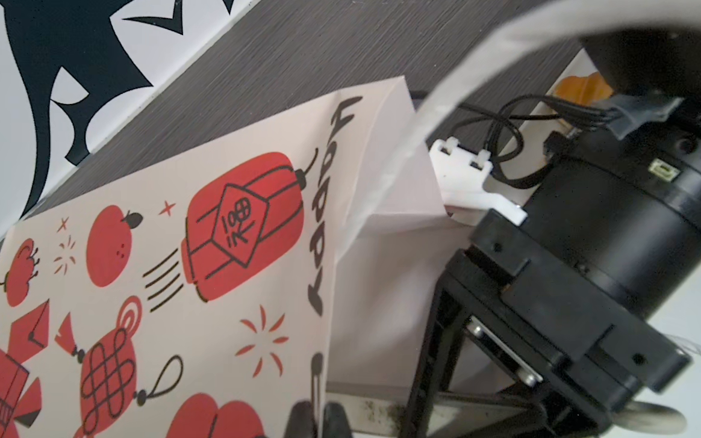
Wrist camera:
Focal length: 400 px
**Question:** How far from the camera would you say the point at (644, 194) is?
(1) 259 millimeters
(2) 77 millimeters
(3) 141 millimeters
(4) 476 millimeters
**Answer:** (3) 141 millimeters

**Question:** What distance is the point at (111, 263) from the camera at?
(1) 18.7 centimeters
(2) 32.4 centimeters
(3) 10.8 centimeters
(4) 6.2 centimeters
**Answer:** (1) 18.7 centimeters

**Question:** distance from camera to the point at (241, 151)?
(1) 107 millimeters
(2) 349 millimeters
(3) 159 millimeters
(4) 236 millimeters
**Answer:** (3) 159 millimeters

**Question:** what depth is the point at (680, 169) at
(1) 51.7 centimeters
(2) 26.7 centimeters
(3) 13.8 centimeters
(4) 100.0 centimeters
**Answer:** (3) 13.8 centimeters

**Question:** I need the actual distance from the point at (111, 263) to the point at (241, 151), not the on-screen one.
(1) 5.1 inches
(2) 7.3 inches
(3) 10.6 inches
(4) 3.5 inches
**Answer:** (4) 3.5 inches

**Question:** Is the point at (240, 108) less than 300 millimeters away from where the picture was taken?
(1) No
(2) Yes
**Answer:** (1) No

